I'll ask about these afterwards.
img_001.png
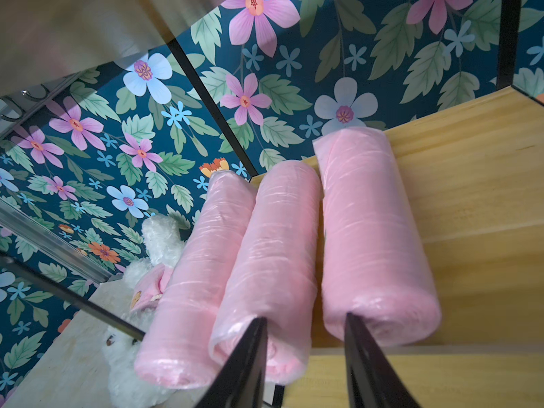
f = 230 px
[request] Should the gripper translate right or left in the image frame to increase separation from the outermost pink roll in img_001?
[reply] left
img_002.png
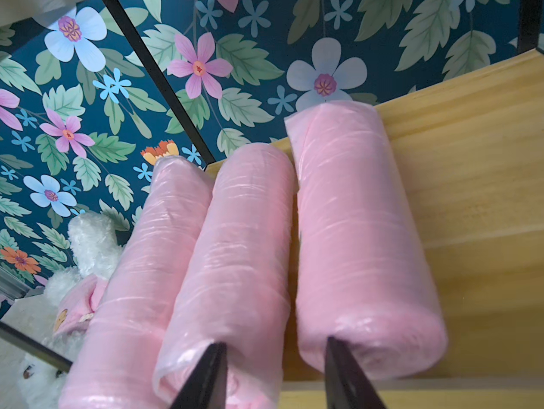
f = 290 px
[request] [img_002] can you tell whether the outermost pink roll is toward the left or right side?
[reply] right
